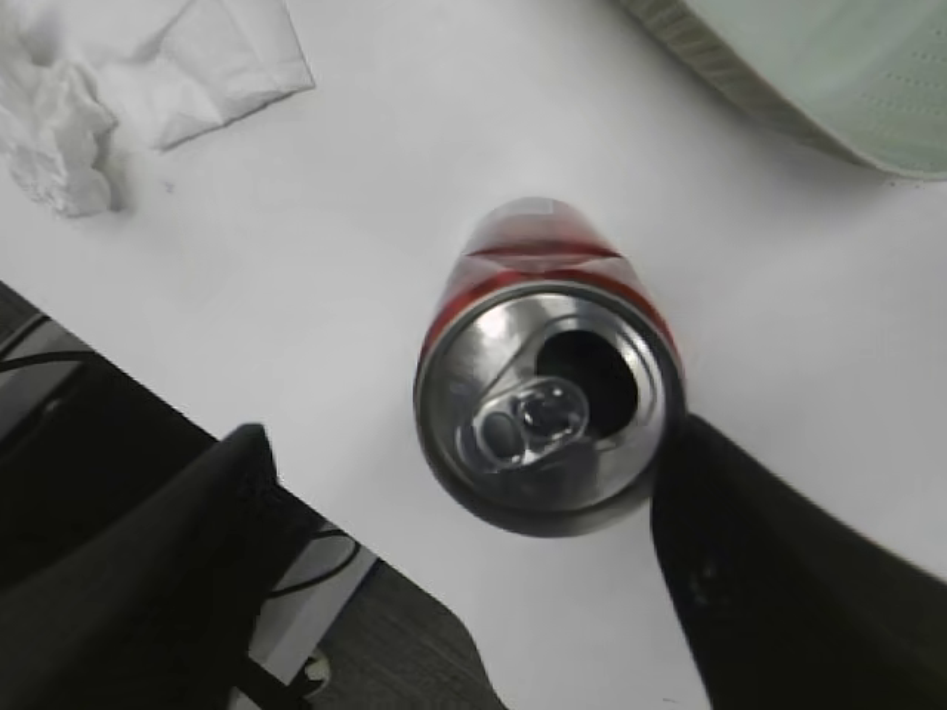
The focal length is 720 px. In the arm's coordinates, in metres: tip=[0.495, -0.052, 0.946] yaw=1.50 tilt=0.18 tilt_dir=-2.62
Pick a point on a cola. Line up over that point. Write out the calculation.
Cola: at (548, 398)
Going straight down, the gripper lands at: (477, 436)
Gap right in the picture: about 0.013 m
Gap up in the picture: about 0.009 m
Picture right, in the arm's axes = (cos(yaw), sin(yaw)) = (cos(1.50), sin(1.50)) = (0.071, 0.997)
Picture up, in the arm's axes = (-sin(yaw), cos(yaw)) = (-0.997, 0.071)
Move = gap right * picture right + gap up * picture up = 0.013 * (0.071, 0.997) + 0.009 * (-0.997, 0.071) = (-0.008, 0.014) m
New position = tip + move = (0.495, -0.052) + (-0.008, 0.014) = (0.487, -0.038) m
Distance to move = sqrt((-0.008)^2 + 0.014^2) = 0.016 m
Already lined up (within 0.02 m)? 0.016 < 0.02, so yes
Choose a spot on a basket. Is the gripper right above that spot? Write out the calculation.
Basket: at (830, 59)
Going straight down, the gripper lands at: (477, 436)
Gap right in the picture: about 0.109 m
Gap up in the picture: about 0.078 m
Picture right, in the arm's axes = (cos(yaw), sin(yaw)) = (cos(1.50), sin(1.50)) = (0.071, 0.997)
Picture up, in the arm's axes = (-sin(yaw), cos(yaw)) = (-0.997, 0.071)
Move = gap right * picture right + gap up * picture up = 0.109 * (0.071, 0.997) + 0.078 * (-0.997, 0.071) = (-0.070, 0.114) m
New position = tip + move = (0.495, -0.052) + (-0.070, 0.114) = (0.425, 0.062) m
Distance to move = sqrt((-0.070)^2 + 0.114^2) = 0.134 m
Lined up (within 0.02 m)? 0.134 >= 0.02, so no
